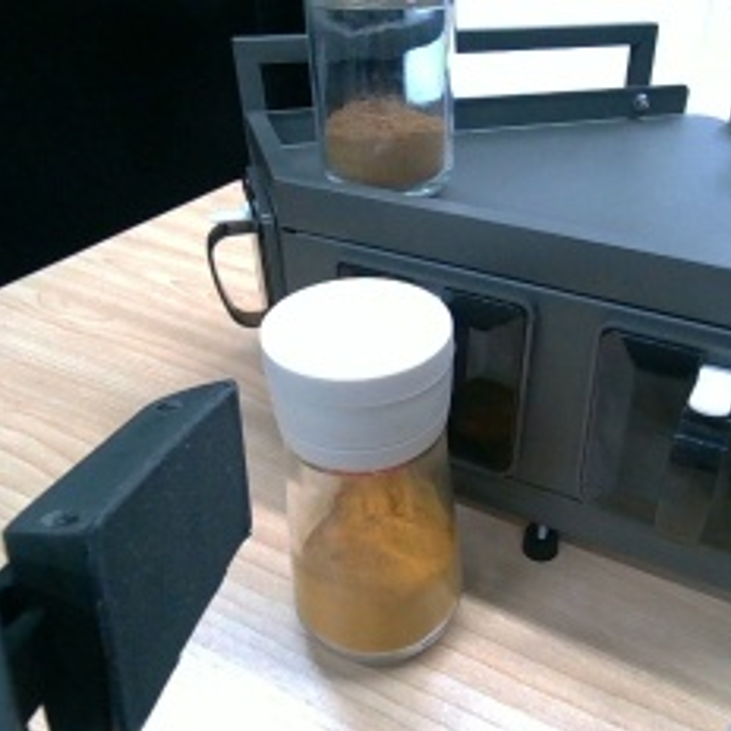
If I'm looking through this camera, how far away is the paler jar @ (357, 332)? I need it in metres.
0.199 m
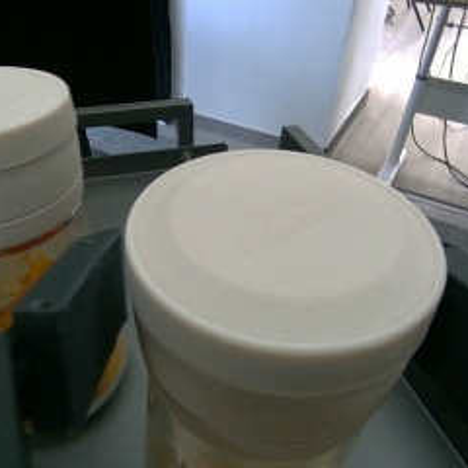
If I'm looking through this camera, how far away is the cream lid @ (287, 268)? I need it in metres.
0.066 m
